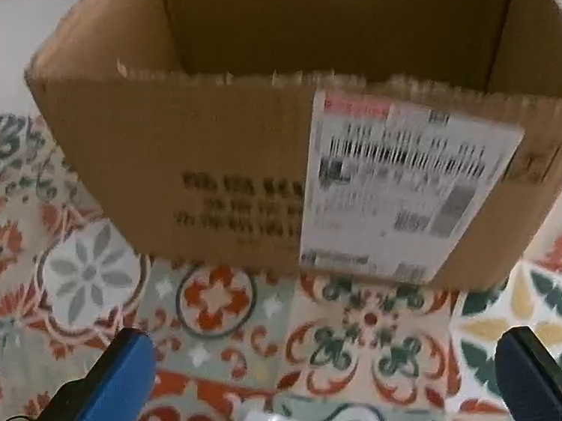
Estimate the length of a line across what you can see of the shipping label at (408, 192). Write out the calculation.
Physical size ≈ 7.5 cm
Opposite edges: (307, 175), (481, 205)
Apparent size = √((481 - 307)² + (205 - 175)²) = 177 px
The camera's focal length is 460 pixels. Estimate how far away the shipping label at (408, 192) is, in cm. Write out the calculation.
Depth = focal length · physical size / apparent size = 460 · 7.5 / 177 = 19.5 cm
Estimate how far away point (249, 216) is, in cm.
22.2
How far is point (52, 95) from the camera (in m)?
0.167
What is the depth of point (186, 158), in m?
0.191
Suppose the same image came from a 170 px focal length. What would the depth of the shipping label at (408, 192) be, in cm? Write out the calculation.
Depth = focal length · physical size / apparent size = 170 · 7.5 / 177 = 7.2 cm
